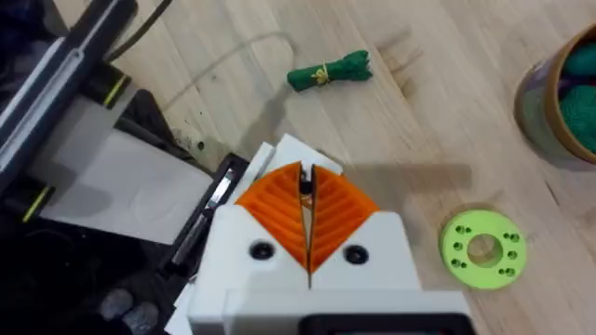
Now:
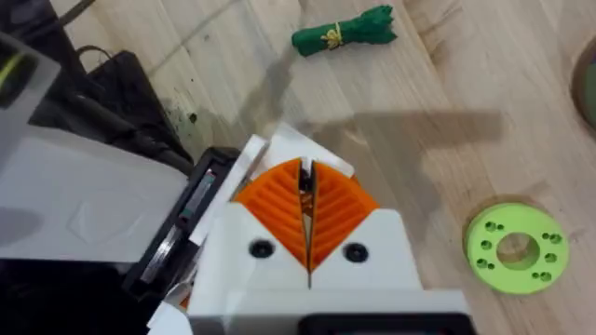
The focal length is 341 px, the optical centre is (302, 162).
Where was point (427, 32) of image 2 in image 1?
[397, 71]
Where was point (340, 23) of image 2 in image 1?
[326, 64]
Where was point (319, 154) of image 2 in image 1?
[318, 158]
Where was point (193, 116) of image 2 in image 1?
[201, 144]
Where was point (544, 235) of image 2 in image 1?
[505, 235]
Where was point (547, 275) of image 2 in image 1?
[511, 271]
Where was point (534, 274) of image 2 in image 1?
[500, 271]
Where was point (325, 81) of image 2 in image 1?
[315, 112]
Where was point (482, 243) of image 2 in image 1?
[455, 244]
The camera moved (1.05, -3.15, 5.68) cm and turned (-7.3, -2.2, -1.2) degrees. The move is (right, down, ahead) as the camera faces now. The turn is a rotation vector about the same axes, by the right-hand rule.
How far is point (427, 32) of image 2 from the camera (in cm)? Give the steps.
In image 1: (397, 71)
Lens distortion: small
With the camera's turn undone = (397, 71) rotated by (7.3, 2.2, 1.2) degrees = (418, 23)
Shift in x = 418 - 427 = -9 px, too small to triangulate
Depth by eye: about 34.1 cm
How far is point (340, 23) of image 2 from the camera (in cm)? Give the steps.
In image 1: (326, 64)
Lens distortion: small
With the camera's turn undone = (326, 64) rotated by (7.3, 2.2, 1.2) degrees = (343, 15)
Shift in y = 15 - 23 = -8 px, too small to triangulate
Depth by eye: about 33.6 cm
